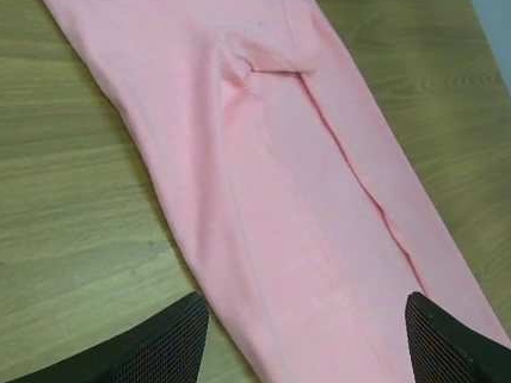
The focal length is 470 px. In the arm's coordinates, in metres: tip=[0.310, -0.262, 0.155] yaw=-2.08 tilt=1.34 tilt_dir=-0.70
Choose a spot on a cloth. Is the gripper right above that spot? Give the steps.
Cloth: at (308, 228)
Spot straight below the gripper: (145, 354)
Gap right in the picture ~ 0.110 m
Gap up in the picture ~ 0.105 m
Picture right, in the arm's axes = (cos(yaw), sin(yaw)) = (cos(-2.08), sin(-2.08)) = (-0.487, -0.873)
Picture up, in the arm's axes = (-sin(yaw), cos(yaw)) = (0.873, -0.487)
Move = gap right * picture right + gap up * picture up = 0.110 * (-0.487, -0.873) + 0.105 * (0.873, -0.487) = (0.038, -0.147) m
Target = tip + move = (0.310, -0.262) + (0.038, -0.147) = (0.348, -0.409) m
Length of the move = sqrt(0.038**2 + (-0.147)**2) = 0.152 m
Lined up (within 0.02 m)? 0.152 >= 0.02, so no
